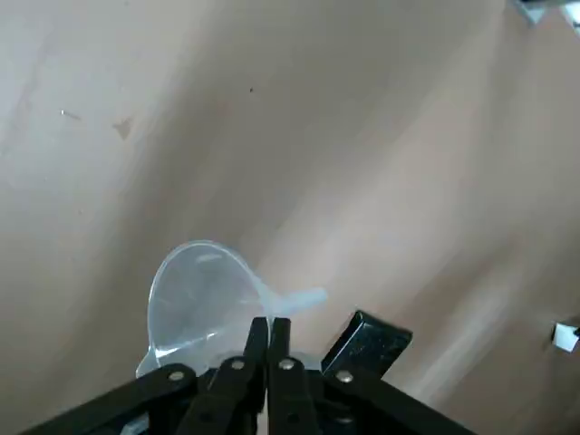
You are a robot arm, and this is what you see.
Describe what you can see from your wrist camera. My dark gripper fingers reach up from the bottom edge over a plain beige-brown surface. A translucent plastic funnel lies on its side by the fingertips, with a shiny black object just to the right. Small pale items are partly visible at the right edge and in the top right corner.
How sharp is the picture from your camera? It is rather soft and grainy, with little fine detail.
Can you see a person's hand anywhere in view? No, there is no hand in view.
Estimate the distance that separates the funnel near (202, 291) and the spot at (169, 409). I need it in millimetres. 117 mm
